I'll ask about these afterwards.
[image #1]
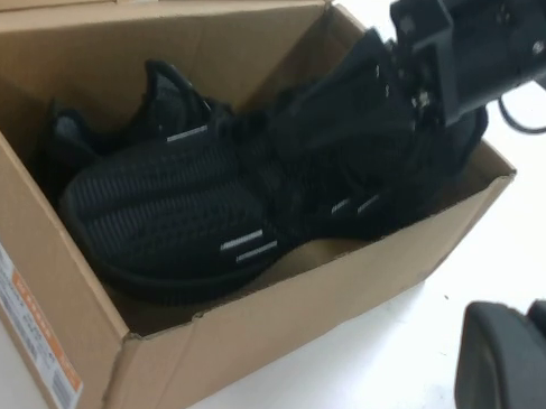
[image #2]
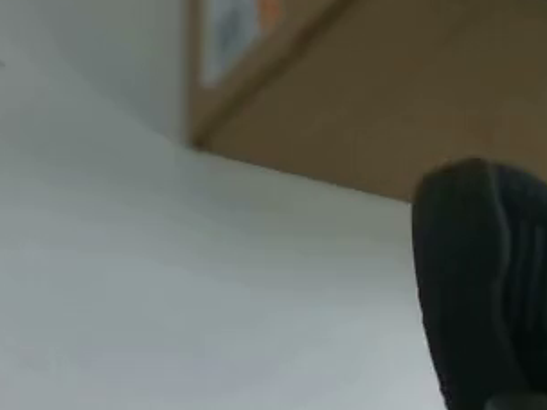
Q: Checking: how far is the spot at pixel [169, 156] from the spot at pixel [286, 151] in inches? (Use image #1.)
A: about 2.9 inches
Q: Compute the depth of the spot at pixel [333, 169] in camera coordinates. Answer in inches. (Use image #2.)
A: about 16.5 inches
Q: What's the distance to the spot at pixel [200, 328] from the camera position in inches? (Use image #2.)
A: about 14.7 inches
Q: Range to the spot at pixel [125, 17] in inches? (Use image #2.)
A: about 16.4 inches
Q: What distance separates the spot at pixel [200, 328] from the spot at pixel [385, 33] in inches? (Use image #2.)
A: about 4.5 inches
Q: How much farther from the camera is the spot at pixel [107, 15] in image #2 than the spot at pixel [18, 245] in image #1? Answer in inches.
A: 2.5 inches
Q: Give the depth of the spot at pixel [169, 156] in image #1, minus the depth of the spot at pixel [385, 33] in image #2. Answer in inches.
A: 2.2 inches
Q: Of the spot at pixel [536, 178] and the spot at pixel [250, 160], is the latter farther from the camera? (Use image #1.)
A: no
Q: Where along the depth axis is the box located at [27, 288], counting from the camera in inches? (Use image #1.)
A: about 14.0 inches
